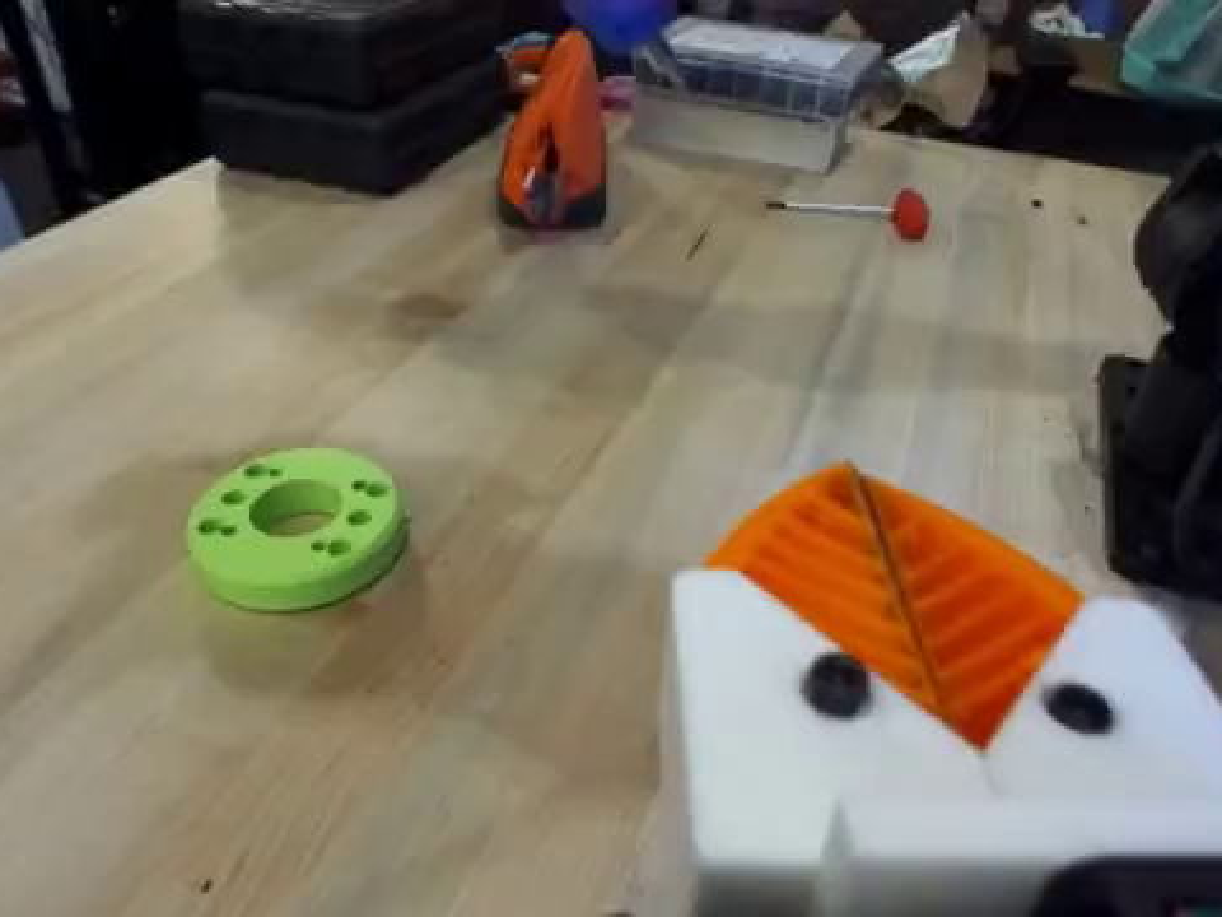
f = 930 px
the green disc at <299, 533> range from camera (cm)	41.3
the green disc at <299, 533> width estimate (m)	0.087
